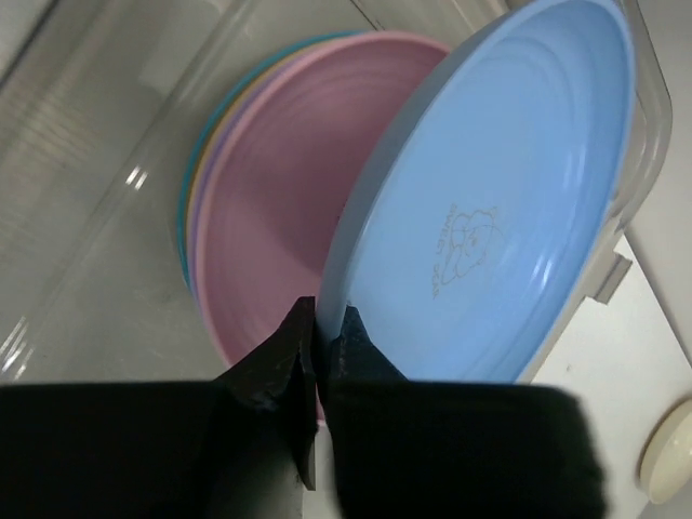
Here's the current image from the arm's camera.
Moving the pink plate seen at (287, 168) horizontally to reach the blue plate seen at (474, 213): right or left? Right.
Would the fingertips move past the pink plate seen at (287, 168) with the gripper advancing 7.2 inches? Yep.
